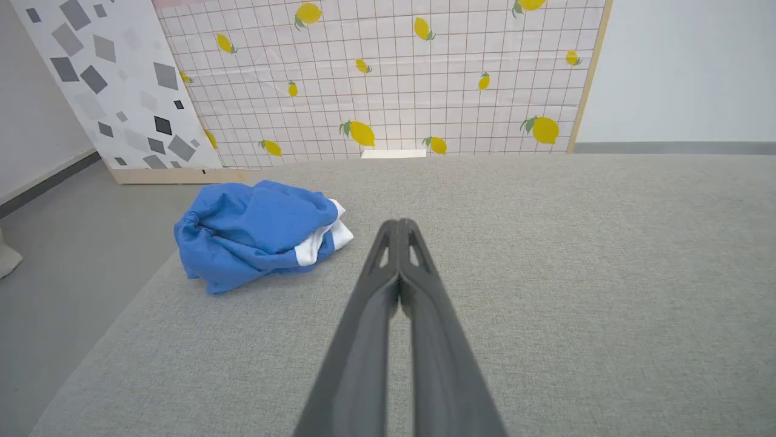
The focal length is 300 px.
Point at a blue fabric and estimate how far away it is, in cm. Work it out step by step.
Location: (244, 225)
Endpoints: (179, 248), (335, 208)
Apparent size = √((335 - 179)² + (248 - 208)²) = 161 px
Physical size ≈ 13.7 cm
Distance = focal length × physical size / apparent size = 300 × 13.7 / 161 = 25.5 cm
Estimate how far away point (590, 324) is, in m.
0.23
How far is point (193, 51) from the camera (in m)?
0.88
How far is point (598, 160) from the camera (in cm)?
43.8
